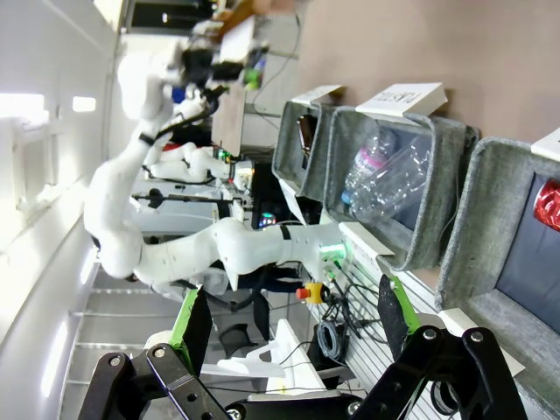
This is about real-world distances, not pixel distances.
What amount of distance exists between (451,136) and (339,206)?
0.33 meters

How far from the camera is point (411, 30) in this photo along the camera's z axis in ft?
1.62

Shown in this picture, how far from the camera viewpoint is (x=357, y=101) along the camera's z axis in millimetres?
685

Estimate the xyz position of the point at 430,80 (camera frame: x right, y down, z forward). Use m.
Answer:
(0.257, -0.232, 0.469)

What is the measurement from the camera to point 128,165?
72.9 centimetres

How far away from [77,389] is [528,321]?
3.78 meters

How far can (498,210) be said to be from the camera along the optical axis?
33.3cm

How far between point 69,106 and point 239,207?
2.71m

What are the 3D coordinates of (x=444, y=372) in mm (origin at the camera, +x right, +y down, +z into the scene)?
(56, 54, 90)

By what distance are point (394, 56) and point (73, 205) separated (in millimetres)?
4114

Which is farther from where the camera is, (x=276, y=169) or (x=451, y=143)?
(x=276, y=169)

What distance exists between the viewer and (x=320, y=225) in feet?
3.32

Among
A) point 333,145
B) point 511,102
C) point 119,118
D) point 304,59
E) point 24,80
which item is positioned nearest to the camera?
point 511,102

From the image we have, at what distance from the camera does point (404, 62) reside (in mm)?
525

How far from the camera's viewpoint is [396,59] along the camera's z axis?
545 millimetres

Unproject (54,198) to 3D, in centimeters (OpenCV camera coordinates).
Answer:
(-247.4, -19.6, 288.0)

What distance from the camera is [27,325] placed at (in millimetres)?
2034

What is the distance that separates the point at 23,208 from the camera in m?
2.15

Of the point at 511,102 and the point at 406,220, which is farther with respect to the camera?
the point at 406,220

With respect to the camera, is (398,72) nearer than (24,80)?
Yes

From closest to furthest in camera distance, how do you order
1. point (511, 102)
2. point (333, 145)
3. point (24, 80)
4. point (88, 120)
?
point (511, 102)
point (333, 145)
point (24, 80)
point (88, 120)

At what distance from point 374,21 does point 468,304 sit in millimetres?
600

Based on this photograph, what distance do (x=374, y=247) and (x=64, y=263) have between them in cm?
379.6
